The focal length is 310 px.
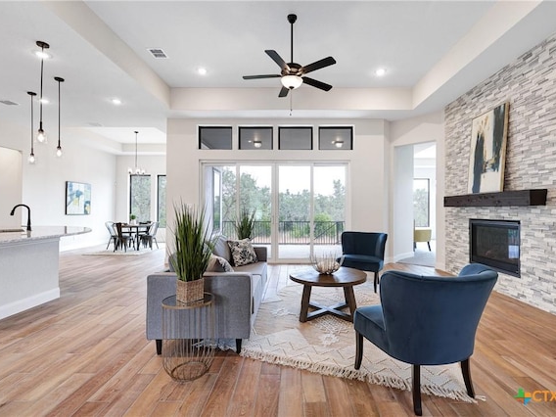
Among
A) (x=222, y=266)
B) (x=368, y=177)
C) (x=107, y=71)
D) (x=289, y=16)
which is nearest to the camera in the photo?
(x=222, y=266)

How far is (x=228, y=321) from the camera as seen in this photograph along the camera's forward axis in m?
2.48

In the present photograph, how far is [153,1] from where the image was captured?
3.44 m

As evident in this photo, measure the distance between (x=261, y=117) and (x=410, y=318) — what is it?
5513mm

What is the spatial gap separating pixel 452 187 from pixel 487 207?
1.06m

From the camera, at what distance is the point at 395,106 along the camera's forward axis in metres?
5.83

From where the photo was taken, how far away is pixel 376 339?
198 cm

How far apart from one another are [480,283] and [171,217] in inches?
228

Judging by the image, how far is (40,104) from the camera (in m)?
5.72

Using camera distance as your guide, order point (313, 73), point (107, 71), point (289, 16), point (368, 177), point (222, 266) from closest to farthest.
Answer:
point (222, 266)
point (289, 16)
point (107, 71)
point (313, 73)
point (368, 177)

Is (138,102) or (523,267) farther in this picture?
(138,102)

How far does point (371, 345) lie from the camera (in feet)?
8.64

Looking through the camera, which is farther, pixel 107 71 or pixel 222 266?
pixel 107 71

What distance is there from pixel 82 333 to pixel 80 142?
7934 mm

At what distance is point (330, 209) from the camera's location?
664 centimetres

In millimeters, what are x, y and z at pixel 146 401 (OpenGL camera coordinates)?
(-816, -1202, -1943)

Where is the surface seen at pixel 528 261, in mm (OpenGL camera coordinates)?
(3046, -649, -3696)

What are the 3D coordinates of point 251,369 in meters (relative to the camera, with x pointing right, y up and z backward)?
(-0.20, -1.21, -2.33)

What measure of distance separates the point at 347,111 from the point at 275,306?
4001 mm

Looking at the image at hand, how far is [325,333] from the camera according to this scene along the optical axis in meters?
2.93

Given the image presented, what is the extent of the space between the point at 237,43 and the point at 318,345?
12.9 ft

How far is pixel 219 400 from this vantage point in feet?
6.39

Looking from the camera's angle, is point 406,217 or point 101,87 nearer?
point 101,87
